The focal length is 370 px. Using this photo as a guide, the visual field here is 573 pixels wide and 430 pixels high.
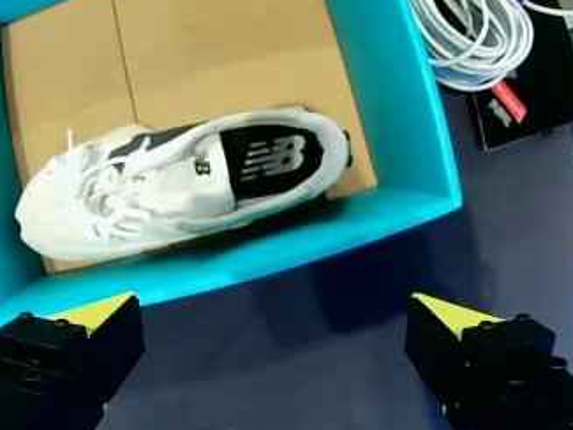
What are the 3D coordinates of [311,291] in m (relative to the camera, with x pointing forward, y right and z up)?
(0.371, 0.025, -0.078)

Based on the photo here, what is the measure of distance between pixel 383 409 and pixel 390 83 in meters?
0.374

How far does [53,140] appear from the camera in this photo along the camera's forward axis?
1.024 feet

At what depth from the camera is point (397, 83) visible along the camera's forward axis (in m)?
0.256

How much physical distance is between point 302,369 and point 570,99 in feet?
1.576

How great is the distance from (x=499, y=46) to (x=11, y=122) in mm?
491

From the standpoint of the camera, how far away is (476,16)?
29.6cm

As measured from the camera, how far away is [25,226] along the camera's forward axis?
26.2 centimetres

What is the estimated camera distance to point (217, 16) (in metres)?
0.318

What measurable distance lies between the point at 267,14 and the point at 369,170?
7.27 inches

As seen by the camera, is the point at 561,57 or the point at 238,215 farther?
the point at 561,57

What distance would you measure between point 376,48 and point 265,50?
115mm

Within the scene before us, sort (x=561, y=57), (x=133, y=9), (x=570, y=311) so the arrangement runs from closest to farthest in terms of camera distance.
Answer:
(x=133, y=9) → (x=561, y=57) → (x=570, y=311)

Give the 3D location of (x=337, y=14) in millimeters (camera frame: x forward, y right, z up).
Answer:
(313, 50, 188)

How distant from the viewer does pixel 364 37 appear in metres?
0.281

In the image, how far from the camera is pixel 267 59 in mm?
332

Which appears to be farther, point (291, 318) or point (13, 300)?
point (291, 318)

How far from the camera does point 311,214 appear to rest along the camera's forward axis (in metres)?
0.325

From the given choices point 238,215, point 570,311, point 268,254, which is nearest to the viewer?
point 268,254

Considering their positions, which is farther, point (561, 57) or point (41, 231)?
point (561, 57)

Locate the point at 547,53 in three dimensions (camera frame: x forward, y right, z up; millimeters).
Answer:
(362, 345, 196)

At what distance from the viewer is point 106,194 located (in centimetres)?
25.1

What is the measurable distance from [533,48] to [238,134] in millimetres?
386
